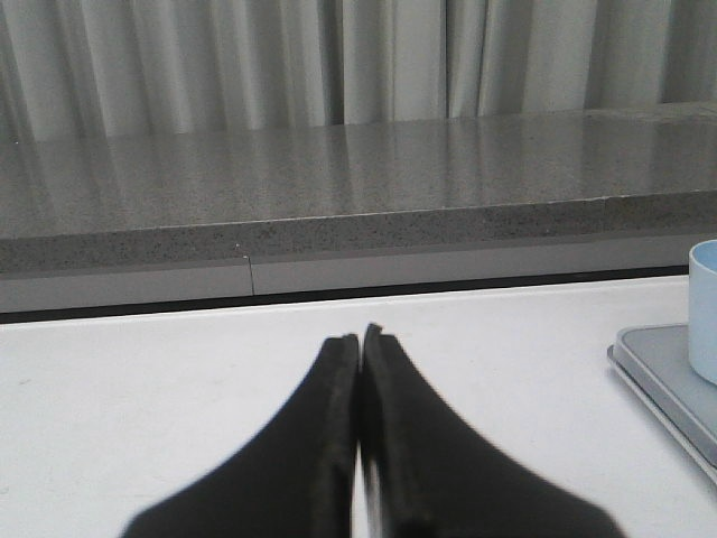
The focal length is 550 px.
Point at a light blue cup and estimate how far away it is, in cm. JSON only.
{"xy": [700, 361], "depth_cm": 36.9}
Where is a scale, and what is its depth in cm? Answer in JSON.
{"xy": [648, 355], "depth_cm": 40.2}
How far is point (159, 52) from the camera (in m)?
1.096
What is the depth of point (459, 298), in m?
0.585
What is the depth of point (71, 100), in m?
1.126
